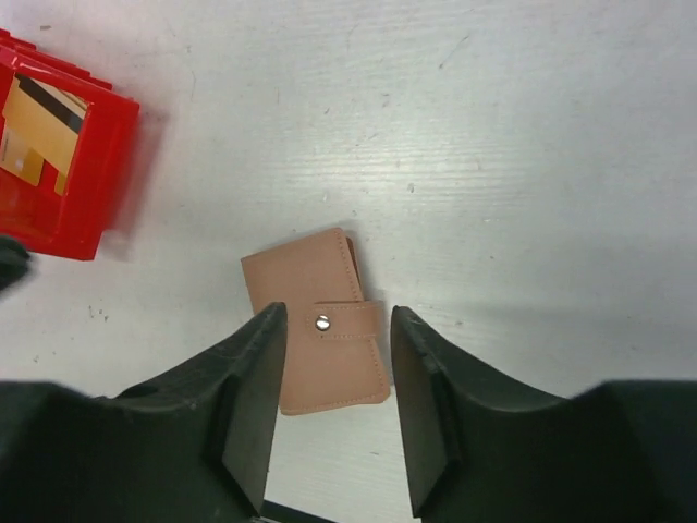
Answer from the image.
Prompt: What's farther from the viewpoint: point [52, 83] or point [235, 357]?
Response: Point [52, 83]

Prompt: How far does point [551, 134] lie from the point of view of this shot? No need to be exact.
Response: 218 mm

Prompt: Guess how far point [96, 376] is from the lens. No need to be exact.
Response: 356 mm

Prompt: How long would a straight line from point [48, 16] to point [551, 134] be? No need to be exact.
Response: 384 mm

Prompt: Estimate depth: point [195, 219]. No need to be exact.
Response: 304 mm

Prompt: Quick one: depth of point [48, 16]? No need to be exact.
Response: 337 mm

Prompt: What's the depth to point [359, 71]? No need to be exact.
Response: 251 mm

